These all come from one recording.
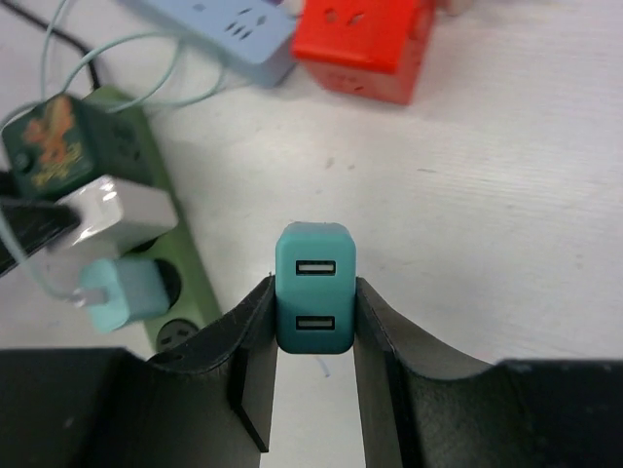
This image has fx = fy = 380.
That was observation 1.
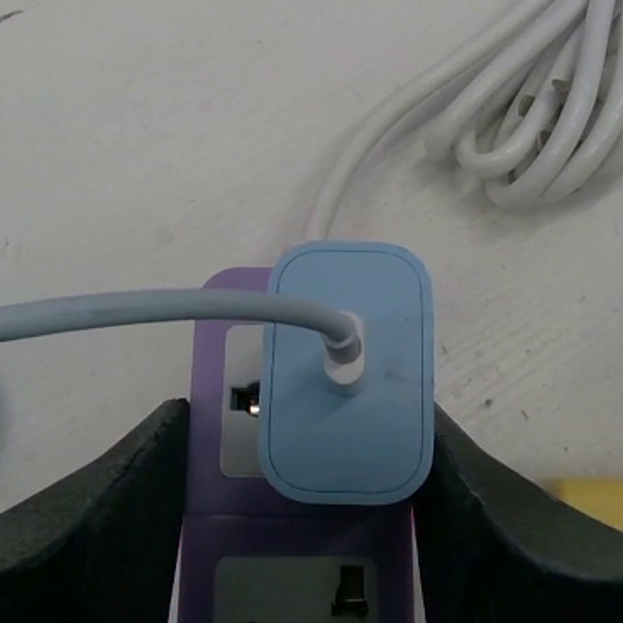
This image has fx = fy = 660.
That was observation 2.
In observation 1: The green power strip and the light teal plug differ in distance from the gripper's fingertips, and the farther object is the green power strip.
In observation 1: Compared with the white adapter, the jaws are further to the right in the image.
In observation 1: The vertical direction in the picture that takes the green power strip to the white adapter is up.
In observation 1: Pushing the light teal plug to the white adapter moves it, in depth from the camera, farther
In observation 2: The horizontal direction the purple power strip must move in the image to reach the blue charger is right.
